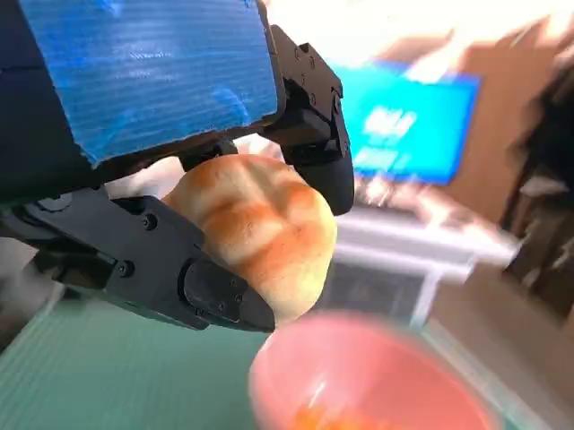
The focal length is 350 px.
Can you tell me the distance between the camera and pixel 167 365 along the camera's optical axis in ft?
1.28

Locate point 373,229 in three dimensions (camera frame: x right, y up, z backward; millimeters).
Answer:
(217, -31, -872)

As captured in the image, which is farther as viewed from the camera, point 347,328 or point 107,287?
point 347,328

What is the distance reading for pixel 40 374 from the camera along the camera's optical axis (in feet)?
1.13

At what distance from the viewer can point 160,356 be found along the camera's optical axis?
0.40 m

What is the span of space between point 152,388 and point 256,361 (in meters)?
0.14

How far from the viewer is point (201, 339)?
1.467 feet

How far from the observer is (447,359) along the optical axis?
51.1cm

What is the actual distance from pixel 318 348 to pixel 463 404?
0.14m

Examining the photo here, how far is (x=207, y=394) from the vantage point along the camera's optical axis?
0.36 meters

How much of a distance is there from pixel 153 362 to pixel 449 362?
0.40 m

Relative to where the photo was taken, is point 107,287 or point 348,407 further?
point 348,407

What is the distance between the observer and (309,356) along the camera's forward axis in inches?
14.70

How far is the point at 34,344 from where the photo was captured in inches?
15.03

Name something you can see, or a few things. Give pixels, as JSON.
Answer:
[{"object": "pale golden round bread roll", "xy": [256, 228]}]

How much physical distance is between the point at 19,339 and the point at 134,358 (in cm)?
12.7

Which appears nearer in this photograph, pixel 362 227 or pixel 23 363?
pixel 23 363

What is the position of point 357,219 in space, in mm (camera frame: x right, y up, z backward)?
(175, -6, -860)
